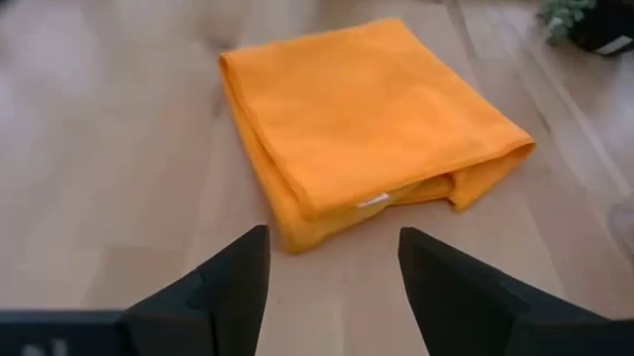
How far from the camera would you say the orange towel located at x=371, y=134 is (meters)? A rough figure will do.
0.25 m
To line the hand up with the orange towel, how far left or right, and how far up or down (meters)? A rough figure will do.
Right 0.04 m and up 0.01 m
